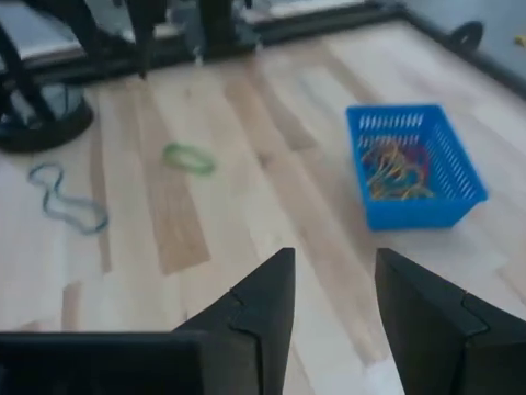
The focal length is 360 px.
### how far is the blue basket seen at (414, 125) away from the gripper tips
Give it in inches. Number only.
14.2

